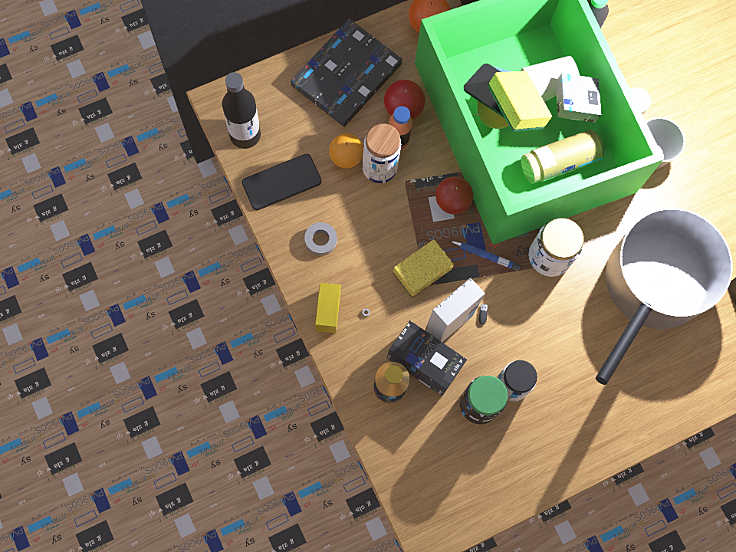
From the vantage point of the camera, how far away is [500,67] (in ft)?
6.735

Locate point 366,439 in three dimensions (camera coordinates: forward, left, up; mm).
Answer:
(1852, 3, -291)

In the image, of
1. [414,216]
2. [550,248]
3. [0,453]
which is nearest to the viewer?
[550,248]

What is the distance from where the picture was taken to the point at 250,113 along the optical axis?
73.33 inches

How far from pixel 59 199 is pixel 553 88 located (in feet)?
4.484

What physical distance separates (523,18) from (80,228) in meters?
1.277

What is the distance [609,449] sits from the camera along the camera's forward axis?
6.107 feet

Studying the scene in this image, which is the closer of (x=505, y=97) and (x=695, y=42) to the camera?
(x=505, y=97)

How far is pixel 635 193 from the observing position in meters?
1.994

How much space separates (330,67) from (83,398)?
1078mm

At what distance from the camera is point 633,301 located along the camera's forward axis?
1846 millimetres

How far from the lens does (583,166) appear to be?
1.970 m

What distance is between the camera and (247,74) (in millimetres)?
2035

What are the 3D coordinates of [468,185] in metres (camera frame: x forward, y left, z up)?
(1.931, -0.187, 0.168)

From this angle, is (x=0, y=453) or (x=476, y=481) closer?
(x=476, y=481)

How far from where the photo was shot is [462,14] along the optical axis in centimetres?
190.1

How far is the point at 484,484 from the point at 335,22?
110.7 centimetres

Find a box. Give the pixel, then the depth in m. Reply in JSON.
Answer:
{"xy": [346, 72], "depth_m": 2.015}
